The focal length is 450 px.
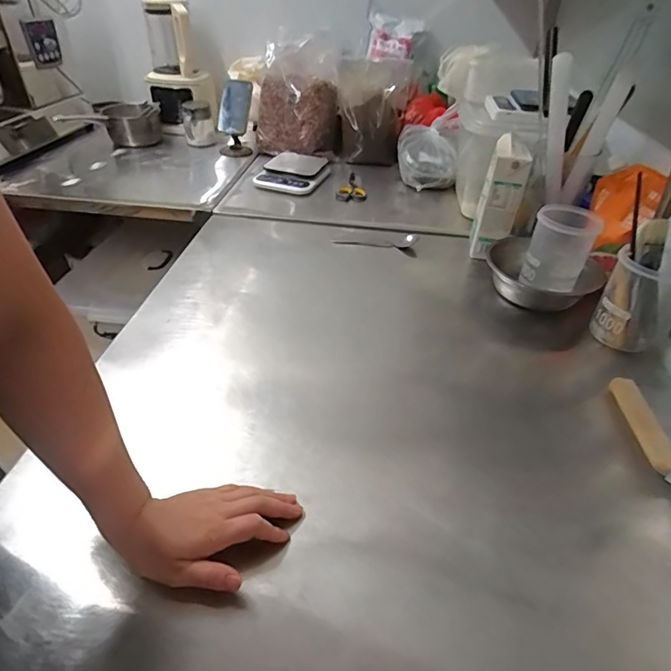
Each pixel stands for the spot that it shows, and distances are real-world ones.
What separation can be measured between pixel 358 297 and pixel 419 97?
63.7 centimetres

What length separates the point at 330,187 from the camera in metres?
1.313

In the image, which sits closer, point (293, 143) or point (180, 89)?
point (293, 143)

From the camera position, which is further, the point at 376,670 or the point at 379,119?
the point at 379,119

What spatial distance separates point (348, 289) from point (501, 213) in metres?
0.508

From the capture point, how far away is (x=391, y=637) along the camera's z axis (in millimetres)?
368

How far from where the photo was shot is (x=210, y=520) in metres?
0.400

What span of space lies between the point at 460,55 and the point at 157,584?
112.6 cm

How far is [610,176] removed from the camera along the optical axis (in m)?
0.709

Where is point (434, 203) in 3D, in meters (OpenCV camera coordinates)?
(0.250, -0.332, 1.120)

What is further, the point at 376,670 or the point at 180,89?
the point at 180,89

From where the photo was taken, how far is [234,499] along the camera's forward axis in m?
0.422

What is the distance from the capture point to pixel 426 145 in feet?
3.657

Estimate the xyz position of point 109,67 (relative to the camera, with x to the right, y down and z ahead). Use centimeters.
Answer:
(-72.1, -85.7, 143.8)

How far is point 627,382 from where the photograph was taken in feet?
1.897

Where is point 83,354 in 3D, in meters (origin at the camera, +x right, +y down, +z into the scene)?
(-0.211, 0.016, 0.377)

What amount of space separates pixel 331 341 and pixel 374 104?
63.9cm

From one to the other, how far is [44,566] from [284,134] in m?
1.089

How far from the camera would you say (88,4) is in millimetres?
1375

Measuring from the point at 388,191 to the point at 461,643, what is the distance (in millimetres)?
1056

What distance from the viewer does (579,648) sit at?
36.0 cm

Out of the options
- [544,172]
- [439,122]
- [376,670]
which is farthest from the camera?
[439,122]

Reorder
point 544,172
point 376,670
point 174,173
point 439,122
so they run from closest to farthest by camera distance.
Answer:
point 376,670 < point 544,172 < point 439,122 < point 174,173
